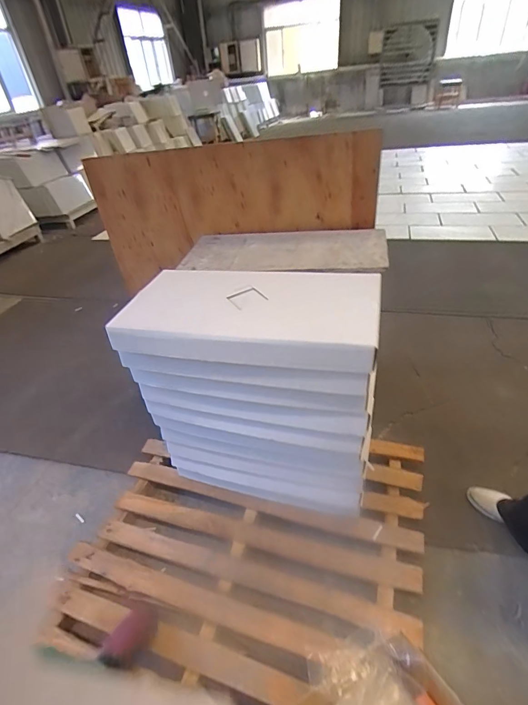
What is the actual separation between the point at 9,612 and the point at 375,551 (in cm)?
106.2

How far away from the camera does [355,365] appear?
0.728 meters

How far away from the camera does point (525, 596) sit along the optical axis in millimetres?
964

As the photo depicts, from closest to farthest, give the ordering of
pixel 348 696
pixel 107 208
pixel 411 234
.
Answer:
pixel 348 696 → pixel 107 208 → pixel 411 234

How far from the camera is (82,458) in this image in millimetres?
1573

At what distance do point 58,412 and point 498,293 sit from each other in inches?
92.14

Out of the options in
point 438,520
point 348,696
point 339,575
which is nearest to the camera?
point 348,696

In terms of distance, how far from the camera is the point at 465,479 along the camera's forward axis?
1.241 metres

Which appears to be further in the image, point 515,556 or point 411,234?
point 411,234

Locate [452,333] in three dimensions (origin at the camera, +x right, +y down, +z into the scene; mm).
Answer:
(899, -90, 1734)

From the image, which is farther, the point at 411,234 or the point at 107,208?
the point at 411,234

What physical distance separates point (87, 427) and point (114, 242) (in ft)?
2.817

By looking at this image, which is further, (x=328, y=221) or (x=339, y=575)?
(x=328, y=221)

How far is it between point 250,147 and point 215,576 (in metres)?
1.271

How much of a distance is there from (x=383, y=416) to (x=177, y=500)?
83.9cm

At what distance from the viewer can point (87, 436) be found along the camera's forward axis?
5.480 ft

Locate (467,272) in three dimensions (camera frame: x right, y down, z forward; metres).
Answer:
(1.156, -0.453, 2.066)

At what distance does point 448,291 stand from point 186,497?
5.320 feet

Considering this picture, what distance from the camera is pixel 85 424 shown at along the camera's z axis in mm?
1728

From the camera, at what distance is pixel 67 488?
1399mm

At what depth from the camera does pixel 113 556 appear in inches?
44.40

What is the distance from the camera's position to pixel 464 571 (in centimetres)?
102.3

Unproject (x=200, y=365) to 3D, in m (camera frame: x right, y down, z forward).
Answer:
(-0.148, 0.030, 0.847)
